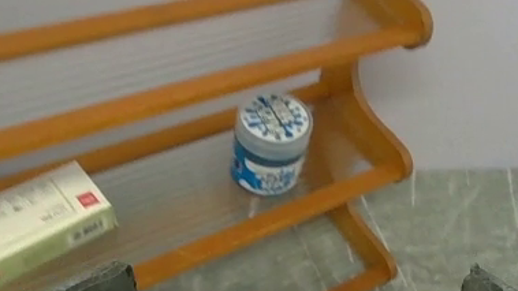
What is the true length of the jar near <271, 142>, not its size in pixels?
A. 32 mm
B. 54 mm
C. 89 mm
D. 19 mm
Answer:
C
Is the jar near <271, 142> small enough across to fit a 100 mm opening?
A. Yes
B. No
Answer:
A
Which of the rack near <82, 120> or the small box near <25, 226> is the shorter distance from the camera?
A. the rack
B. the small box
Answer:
A
